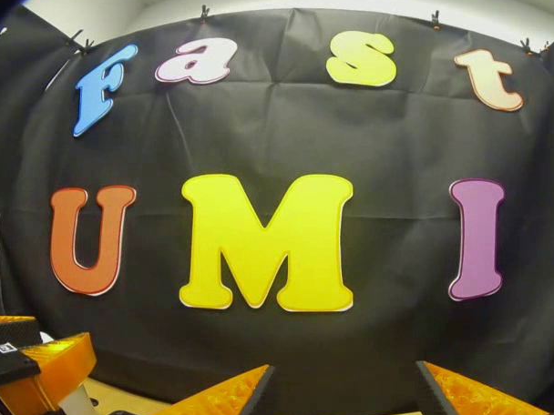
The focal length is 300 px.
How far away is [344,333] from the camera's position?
1.654ft

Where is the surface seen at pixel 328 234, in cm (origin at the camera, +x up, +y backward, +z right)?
(-5.8, -55.0, 9.8)

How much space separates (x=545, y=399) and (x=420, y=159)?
34.94 inches

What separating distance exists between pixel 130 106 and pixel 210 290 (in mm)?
586

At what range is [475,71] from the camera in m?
0.66

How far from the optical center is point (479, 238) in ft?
1.67

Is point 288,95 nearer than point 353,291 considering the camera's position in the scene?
No

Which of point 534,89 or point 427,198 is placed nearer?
point 427,198

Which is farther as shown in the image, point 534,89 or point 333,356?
point 534,89

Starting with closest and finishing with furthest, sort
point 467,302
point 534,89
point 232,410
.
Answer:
point 232,410 < point 467,302 < point 534,89

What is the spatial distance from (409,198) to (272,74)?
19.97 inches

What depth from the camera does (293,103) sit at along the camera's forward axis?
0.68 meters

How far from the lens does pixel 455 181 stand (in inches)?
21.89

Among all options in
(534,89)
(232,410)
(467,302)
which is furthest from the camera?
(534,89)

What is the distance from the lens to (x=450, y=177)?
0.56 m

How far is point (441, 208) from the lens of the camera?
0.54 m

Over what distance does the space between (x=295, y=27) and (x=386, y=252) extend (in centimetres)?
78.6

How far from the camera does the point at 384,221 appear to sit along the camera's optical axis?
54.8 centimetres

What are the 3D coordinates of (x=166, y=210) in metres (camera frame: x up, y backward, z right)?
(-0.002, -0.603, -0.242)

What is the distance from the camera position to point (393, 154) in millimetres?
603

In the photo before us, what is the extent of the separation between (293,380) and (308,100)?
727 millimetres

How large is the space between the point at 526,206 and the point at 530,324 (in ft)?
1.14

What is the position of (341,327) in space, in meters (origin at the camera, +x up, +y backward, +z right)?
(-0.261, -0.507, 0.116)
